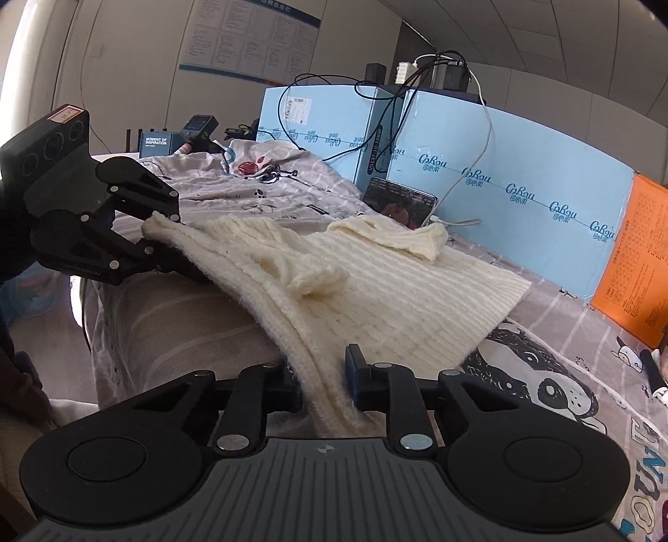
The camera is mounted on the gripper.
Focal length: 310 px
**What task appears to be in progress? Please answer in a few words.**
Manipulating or folding a knitted garment

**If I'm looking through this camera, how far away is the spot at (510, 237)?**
Roughly 48.4 cm

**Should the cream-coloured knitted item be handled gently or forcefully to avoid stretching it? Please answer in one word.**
Gently

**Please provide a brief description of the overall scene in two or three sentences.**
Two black grippers are positioned around a cream-coloured knitted item lying on a surface covered with patterned fabric. Behind it stand light blue boxes and an orange box, with black and white cables draped over the blue ones. A printed chart hangs on the pale wall in the background.

